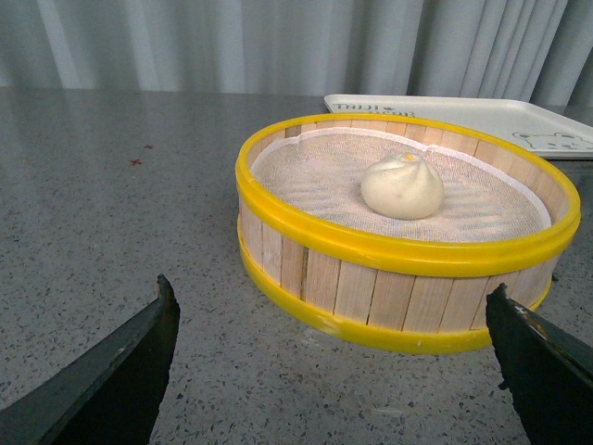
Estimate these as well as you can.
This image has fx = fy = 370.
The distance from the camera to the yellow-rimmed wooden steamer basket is 17.7 centimetres.
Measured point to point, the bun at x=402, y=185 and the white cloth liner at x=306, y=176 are 8.8 centimetres apart.
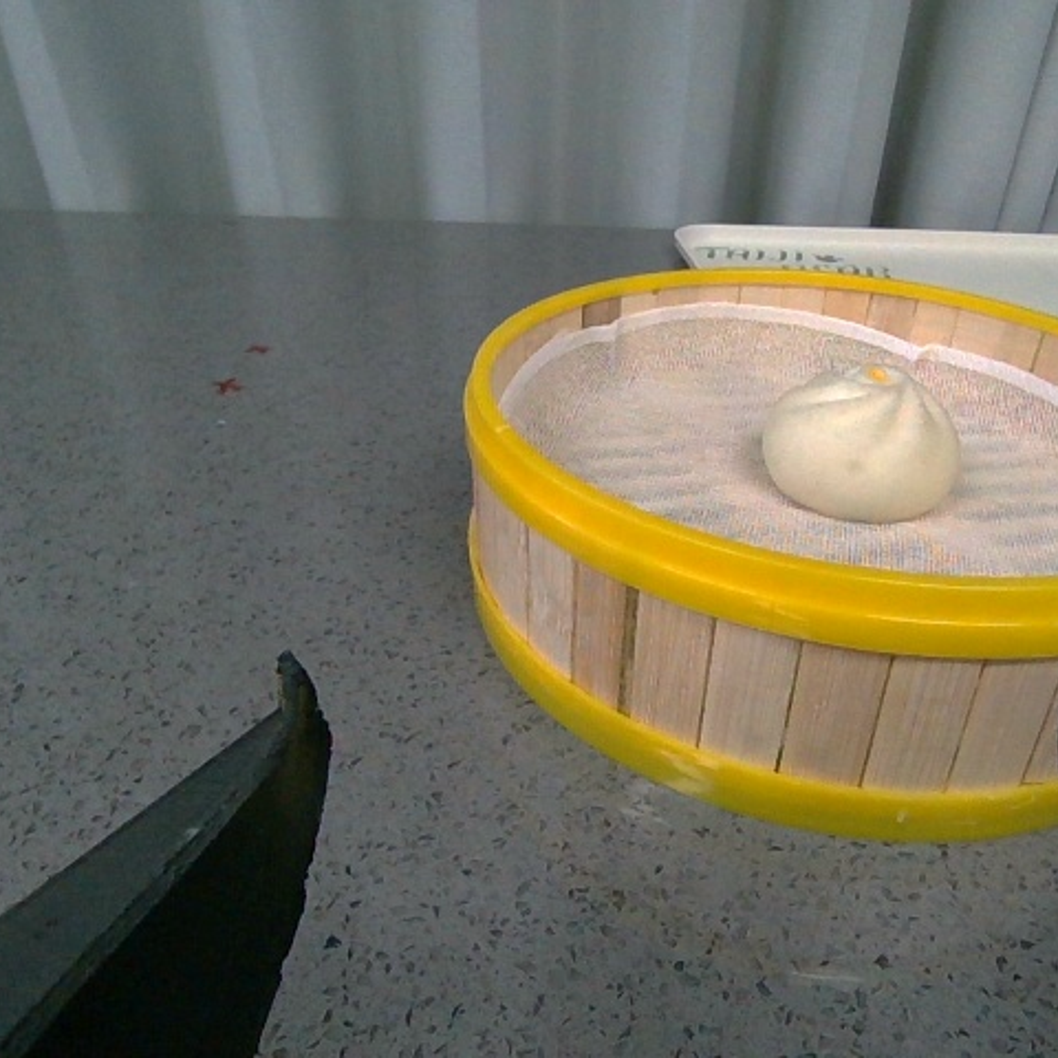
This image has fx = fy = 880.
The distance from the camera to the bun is 24.9 centimetres.
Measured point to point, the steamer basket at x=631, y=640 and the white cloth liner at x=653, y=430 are 12.8 centimetres apart.
